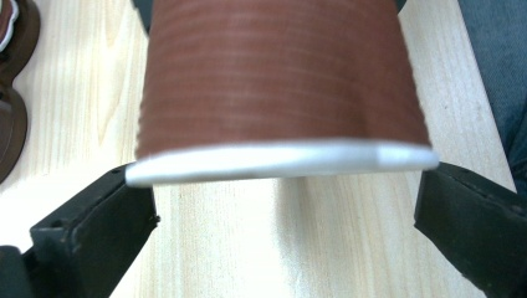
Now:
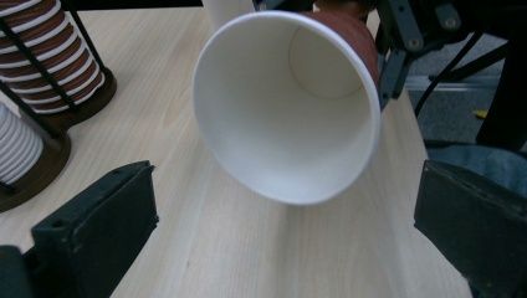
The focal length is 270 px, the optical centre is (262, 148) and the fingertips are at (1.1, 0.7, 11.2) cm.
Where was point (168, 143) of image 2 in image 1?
[120, 69]
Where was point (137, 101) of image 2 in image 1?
[68, 23]
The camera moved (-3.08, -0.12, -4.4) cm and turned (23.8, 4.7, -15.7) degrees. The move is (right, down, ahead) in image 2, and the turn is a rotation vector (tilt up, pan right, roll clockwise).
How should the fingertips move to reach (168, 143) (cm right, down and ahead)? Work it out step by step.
In image 1: (120, 69)
Lens distortion: small
Without the rotation = (120, 69) rotated by (-23.8, -4.7, 15.7) degrees = (112, 144)
Disparity in x = 112 − 168 = -56 px
Pixels from centre = 112 − 262 = -150 px
Depth = (focal length × move right − pixels from centre × move ahead) / disparity = (270 × (-3.08) − (-150) × (-4.4)) / (-56) = (-831.6 − 660) / (-56) = -1491.6 / (-56) = 26.6 cm
Right of the camera = (x − centre x) × depth / focal length = (168 − 262) × 26.6 / 270 = -9.3 cm
Down from the camera = (y − centre y) × depth / focal length = (143 − 148) × 26.6 / 270 = -0.5 cm
Offset = (right, down, depth) − fingertips = (-9.3, -0.5, 26.6) − (1.1, 0.7, 11.2) = (-10.4, -1.2, 15.4) cm
Between the fingers? no
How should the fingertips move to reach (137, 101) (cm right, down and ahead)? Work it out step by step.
In image 1: (68, 23)
Lens distortion: small
Without the rotation = (68, 23) rotated by (-23.8, -4.7, 15.7) degrees = (85, 93)
Disparity in x = 85 − 137 = -52 px
Pixels from centre = 85 − 262 = -177 px
Depth = (focal length × move right − pixels from centre × move ahead) / disparity = (270 × (-3.08) − (-177) × (-4.4)) / (-52) = (-831.6 − 778.8) / (-52) = -1610.4 / (-52) = 31.0 cm
Right of the camera = (x − centre x) × depth / focal length = (137 − 262) × 31.0 / 270 = -14.4 cm
Down from the camera = (y − centre y) × depth / focal length = (101 − 148) × 31.0 / 270 = -5.4 cm
Offset = (right, down, depth) − fingertips = (-14.4, -5.4, 31.0) − (1.1, 0.7, 11.2) = (-15.5, -6.1, 19.8) cm
Between the fingers? no
